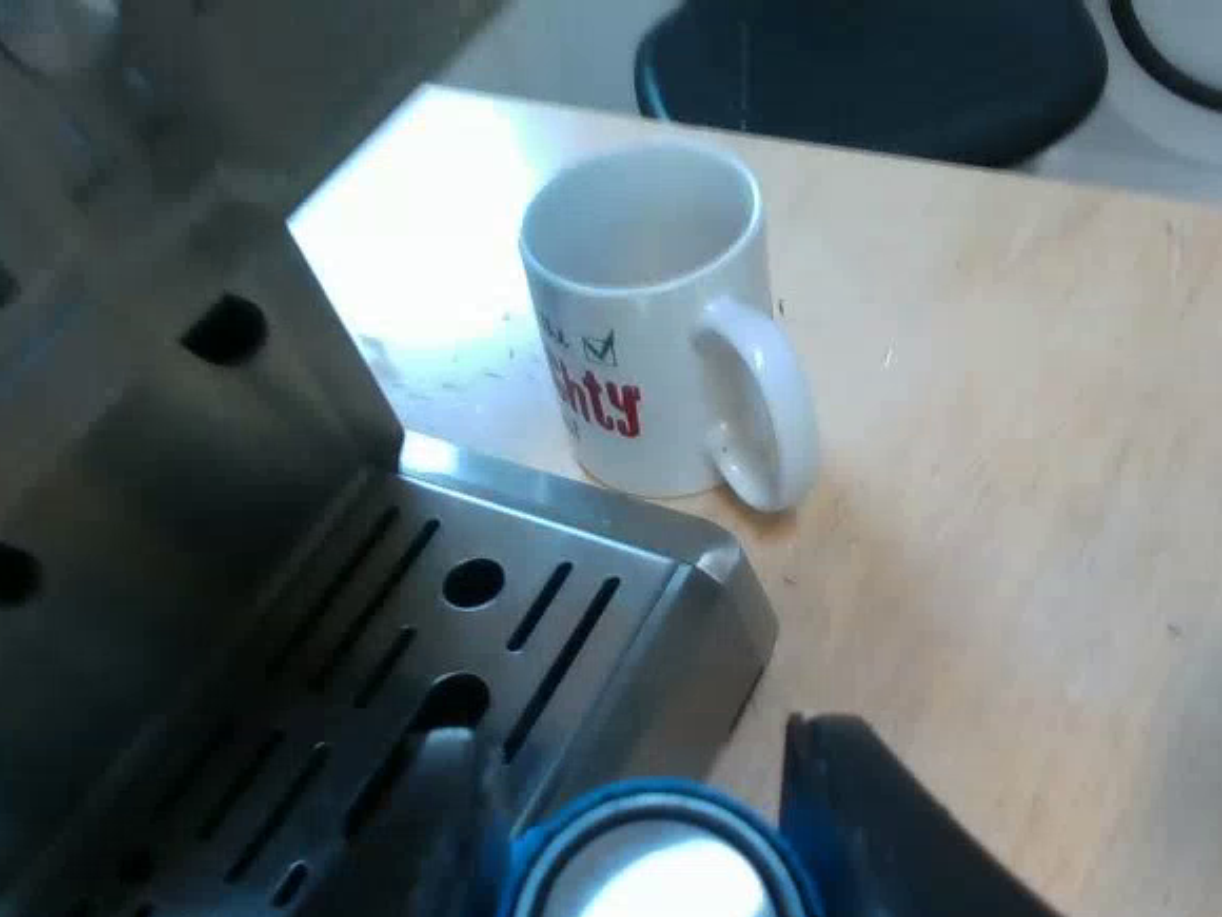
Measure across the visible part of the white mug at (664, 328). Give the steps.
True size ≈ 12.0 cm
Edge pixels: (621, 149), (703, 489)
Apparent size = √((703 - 621)² + (489 - 149)²) = 350 px
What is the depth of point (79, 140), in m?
0.162
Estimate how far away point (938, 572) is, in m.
0.418
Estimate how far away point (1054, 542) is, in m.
0.419
